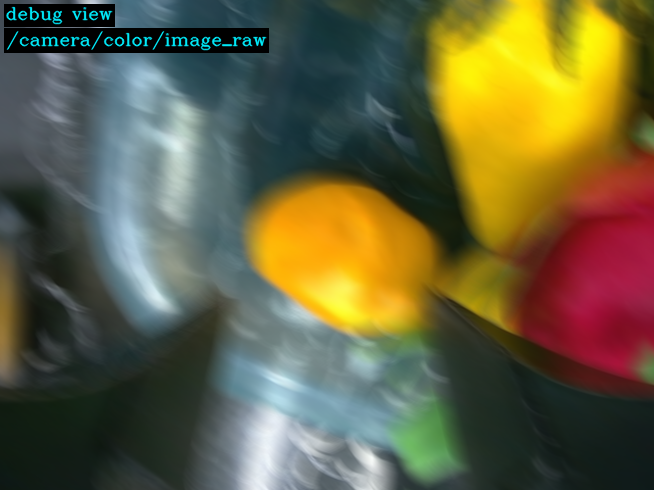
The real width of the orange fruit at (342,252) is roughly 8.1 cm.
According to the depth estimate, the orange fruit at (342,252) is 16.3 cm from the camera.
